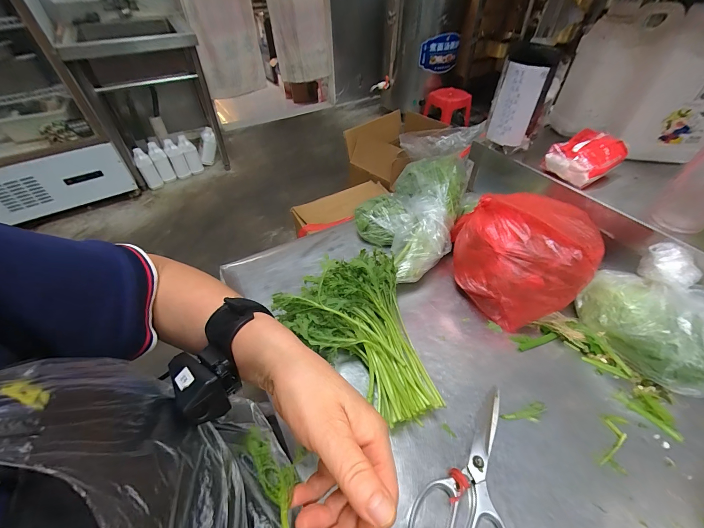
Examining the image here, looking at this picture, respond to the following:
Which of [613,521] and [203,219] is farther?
[203,219]

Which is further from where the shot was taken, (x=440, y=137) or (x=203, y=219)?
(x=203, y=219)

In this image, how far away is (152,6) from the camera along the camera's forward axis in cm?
131.5

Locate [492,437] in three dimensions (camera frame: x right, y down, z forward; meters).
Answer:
(0.170, 0.210, 0.366)

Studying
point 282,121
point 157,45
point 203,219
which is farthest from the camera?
point 282,121

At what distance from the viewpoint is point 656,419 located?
37.9 cm

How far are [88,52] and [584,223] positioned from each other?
5.659 feet

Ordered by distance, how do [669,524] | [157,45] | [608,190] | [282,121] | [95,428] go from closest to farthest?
1. [95,428]
2. [669,524]
3. [608,190]
4. [157,45]
5. [282,121]

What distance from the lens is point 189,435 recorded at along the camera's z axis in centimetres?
21.0

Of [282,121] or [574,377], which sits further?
[282,121]

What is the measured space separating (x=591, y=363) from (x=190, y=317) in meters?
0.52

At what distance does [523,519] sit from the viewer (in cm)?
31.8

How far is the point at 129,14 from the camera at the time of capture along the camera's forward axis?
1.36 meters

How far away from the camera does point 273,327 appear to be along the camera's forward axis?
240mm

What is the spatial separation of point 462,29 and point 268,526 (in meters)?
2.73

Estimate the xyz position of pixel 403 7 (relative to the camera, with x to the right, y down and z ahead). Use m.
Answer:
(0.344, -1.728, 2.036)

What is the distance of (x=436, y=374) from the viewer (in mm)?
426

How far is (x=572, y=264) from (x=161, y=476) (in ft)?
1.60

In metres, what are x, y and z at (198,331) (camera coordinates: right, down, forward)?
(-0.133, 0.058, 0.260)

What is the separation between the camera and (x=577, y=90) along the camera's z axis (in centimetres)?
59.9

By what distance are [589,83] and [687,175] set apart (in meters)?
0.28

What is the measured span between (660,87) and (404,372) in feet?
2.04

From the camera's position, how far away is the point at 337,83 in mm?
2468
